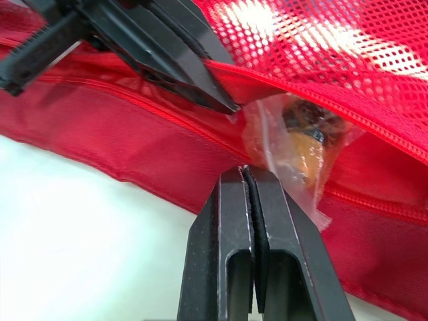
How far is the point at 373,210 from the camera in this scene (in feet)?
0.336

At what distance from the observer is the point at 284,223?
0.063 m

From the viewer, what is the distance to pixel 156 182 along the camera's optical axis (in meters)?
0.129

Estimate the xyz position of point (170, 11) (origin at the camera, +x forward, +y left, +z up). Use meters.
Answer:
(0.103, 0.018, 0.060)

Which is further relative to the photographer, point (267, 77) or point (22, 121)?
point (22, 121)

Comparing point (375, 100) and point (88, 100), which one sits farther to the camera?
point (88, 100)

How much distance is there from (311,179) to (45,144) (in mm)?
141

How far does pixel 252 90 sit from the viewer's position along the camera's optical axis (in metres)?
0.097

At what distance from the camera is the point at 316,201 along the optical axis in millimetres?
98

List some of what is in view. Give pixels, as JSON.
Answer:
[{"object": "clear plastic packet", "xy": [300, 143]}]

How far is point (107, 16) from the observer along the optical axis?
0.331 ft

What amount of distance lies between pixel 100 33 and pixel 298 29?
8.7 cm

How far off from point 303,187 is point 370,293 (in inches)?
2.05

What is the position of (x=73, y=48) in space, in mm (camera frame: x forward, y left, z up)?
(118, 66, 52)

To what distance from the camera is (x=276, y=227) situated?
0.061 m

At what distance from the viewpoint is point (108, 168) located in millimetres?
134

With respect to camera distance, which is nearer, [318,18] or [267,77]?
[267,77]

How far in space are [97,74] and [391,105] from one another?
133mm
